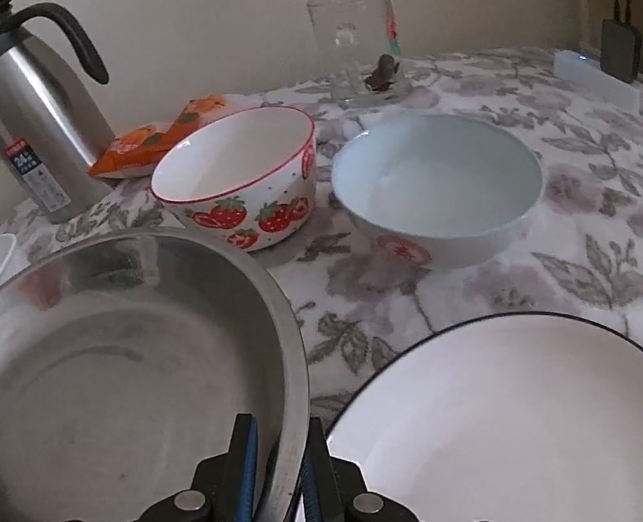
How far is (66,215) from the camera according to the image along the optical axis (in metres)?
0.374

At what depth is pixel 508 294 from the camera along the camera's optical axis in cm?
19.3

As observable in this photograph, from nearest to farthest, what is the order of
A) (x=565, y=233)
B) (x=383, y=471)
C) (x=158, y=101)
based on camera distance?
(x=383, y=471) → (x=565, y=233) → (x=158, y=101)

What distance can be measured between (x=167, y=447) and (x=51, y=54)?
413 mm

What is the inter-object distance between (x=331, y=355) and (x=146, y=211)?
0.764ft

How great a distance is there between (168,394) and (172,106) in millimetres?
457

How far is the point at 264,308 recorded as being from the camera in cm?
14.4

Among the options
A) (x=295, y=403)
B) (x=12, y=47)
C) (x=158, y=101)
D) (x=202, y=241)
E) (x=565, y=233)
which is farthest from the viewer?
(x=158, y=101)

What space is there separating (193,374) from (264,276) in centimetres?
5.3

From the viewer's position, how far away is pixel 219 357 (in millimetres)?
155

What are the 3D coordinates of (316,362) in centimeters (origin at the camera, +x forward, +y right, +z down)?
(18.9, -0.2, 5.0)

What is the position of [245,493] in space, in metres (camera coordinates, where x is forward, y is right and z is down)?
(0.075, -0.016, 0.052)

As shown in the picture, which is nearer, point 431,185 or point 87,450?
point 87,450

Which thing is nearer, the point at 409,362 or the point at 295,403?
the point at 295,403

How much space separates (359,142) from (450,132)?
0.195 feet

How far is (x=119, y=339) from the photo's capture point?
0.576 ft

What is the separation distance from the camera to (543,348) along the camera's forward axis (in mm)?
149

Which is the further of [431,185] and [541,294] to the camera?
[431,185]

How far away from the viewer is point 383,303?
0.207 meters

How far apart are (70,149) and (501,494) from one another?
1.496ft

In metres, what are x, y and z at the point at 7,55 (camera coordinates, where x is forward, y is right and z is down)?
(0.260, -0.302, -0.232)

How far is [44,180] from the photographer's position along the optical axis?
13.34 inches

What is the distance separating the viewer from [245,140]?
28.5 cm
